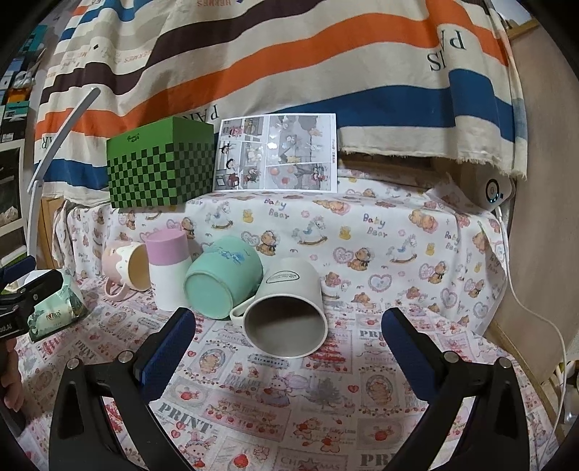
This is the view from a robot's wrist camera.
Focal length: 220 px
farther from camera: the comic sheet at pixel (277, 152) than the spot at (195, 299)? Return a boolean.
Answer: true
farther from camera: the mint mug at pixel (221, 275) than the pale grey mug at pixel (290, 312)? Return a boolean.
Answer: false
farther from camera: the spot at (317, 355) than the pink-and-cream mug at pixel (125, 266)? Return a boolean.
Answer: false
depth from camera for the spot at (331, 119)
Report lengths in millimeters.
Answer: Roughly 368 mm from the viewpoint.
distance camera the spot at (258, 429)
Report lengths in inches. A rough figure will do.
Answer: 5 in.
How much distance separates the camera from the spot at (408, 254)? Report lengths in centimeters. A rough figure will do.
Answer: It's roughly 28 cm from the lens.
